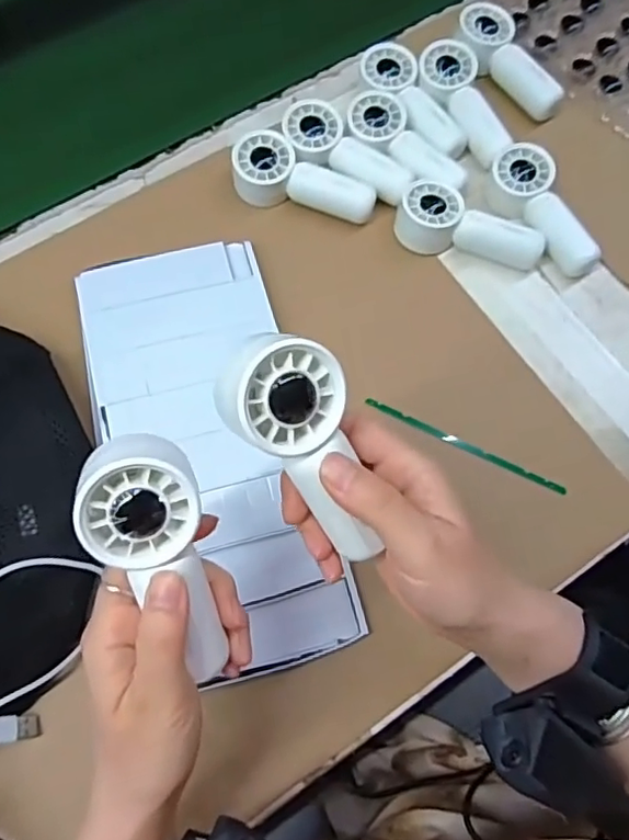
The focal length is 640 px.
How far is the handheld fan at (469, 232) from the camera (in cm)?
48.3
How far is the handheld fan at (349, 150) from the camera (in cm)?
49.7
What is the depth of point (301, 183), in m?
0.47
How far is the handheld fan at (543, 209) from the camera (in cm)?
49.2
